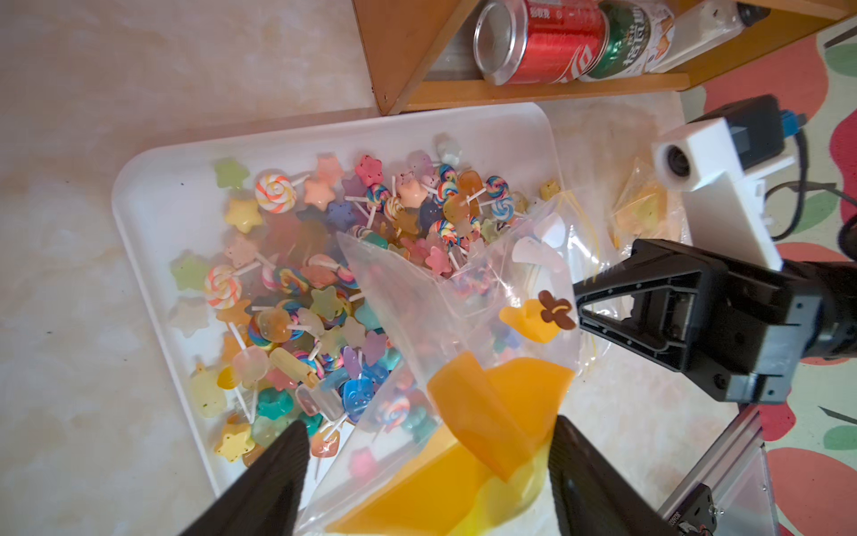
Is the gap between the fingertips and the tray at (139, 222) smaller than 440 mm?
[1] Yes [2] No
[1] Yes

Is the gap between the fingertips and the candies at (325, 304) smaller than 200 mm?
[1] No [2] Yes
[2] Yes

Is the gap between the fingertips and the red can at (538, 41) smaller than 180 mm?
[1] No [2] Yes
[1] No

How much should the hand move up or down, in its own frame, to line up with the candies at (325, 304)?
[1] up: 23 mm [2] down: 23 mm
[2] down: 23 mm

